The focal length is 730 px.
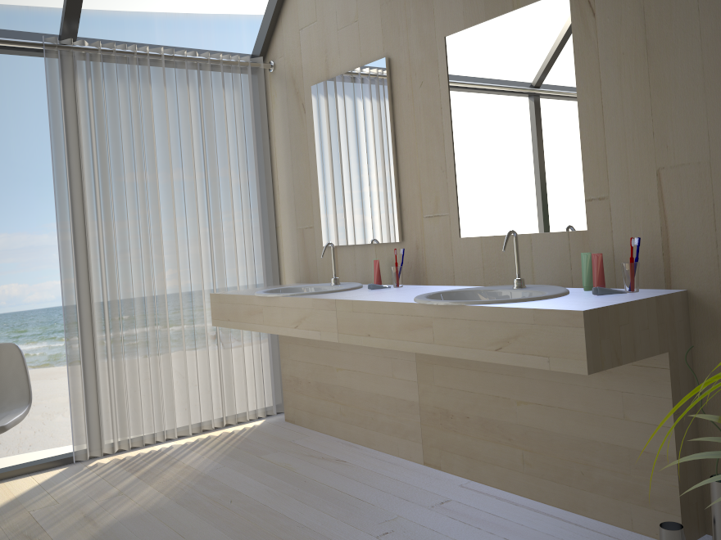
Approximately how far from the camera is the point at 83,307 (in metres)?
3.64

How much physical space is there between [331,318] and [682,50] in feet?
5.33

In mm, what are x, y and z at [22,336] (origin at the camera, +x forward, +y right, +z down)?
(12866, -5885, 1154)

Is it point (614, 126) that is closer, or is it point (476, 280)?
point (614, 126)

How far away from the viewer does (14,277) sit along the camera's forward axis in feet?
42.0

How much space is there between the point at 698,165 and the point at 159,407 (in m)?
2.84

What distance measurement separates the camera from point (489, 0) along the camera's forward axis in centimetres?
282

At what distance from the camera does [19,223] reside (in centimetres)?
1280

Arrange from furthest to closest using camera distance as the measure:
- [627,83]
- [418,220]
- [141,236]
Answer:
1. [141,236]
2. [418,220]
3. [627,83]

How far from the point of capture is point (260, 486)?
10.2ft

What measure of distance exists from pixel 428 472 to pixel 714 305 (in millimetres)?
1422

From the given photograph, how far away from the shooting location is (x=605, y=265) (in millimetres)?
2513

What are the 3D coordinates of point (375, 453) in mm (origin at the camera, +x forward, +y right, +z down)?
(3441, 72, 857)

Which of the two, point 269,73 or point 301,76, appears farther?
point 269,73

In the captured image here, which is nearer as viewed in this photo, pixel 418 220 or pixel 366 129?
pixel 418 220

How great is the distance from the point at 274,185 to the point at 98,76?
1.16 metres

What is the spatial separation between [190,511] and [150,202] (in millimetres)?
1669

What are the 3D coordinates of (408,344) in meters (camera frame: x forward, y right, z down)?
(2.59, 0.17, 0.26)

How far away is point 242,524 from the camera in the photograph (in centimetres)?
272

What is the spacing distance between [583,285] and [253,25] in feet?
42.5

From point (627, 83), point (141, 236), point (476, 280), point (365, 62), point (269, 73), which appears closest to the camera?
point (627, 83)

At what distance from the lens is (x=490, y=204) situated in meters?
2.93

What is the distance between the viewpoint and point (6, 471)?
3.51 meters
